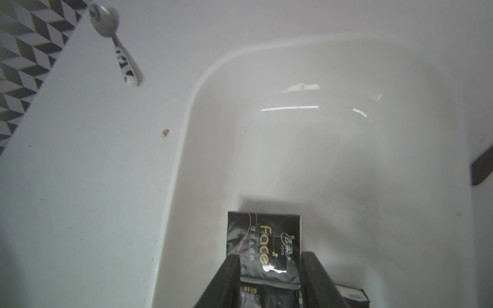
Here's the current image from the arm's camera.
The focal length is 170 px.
Question: Relative to my gripper, is the black-and-white handle on the left or the right? Tell me briefly.
Answer: I'm going with left.

Question: Is the silver spoon positioned to the left or right of the gripper in this frame? Tell me briefly.
Answer: The answer is left.

Question: Find how much the black-and-white handle is above or below the end effector axis, per the wrist camera. Tell me briefly.
Answer: Roughly 79 mm up.

